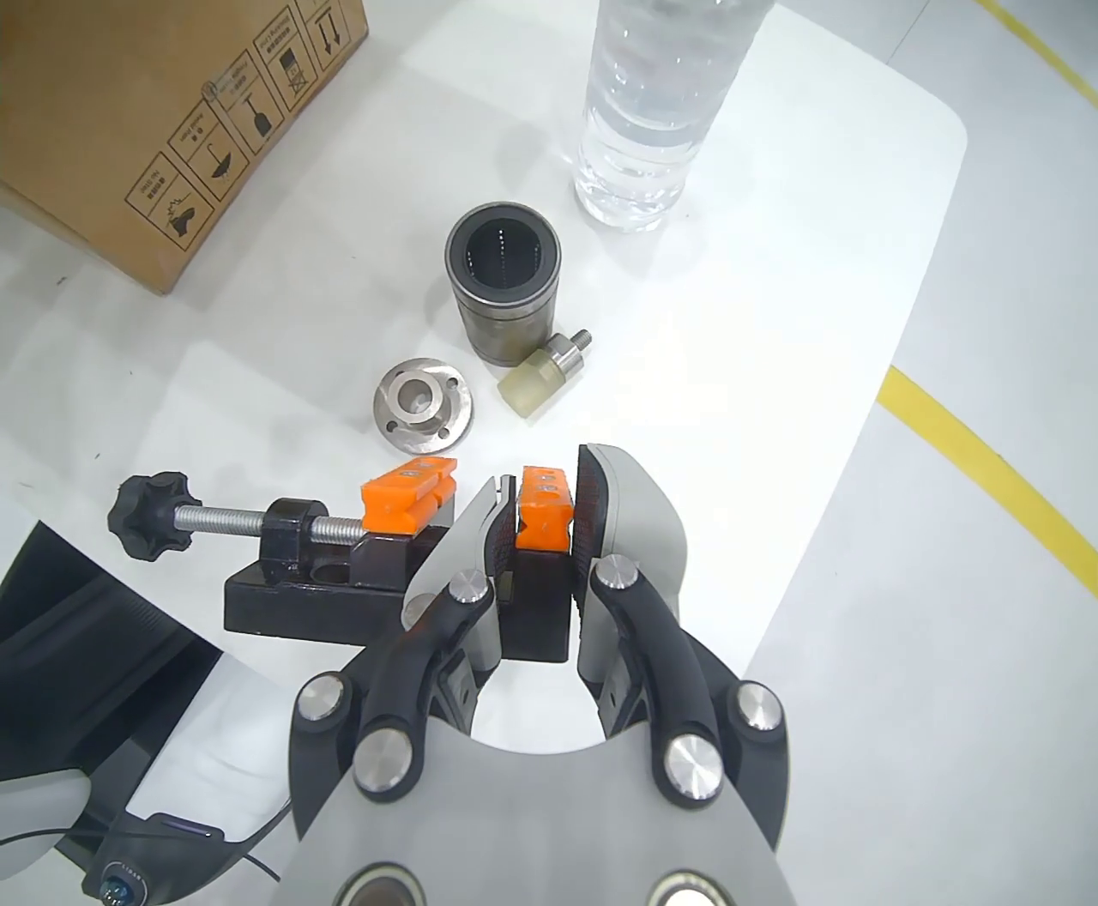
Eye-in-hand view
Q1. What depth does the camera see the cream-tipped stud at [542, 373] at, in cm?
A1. 23.1 cm

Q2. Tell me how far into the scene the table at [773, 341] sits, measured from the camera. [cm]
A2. 26.3 cm

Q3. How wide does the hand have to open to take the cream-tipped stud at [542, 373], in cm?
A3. 2.5 cm

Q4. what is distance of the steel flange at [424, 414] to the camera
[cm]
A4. 22.2 cm

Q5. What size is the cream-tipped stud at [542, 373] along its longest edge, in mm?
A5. 63 mm

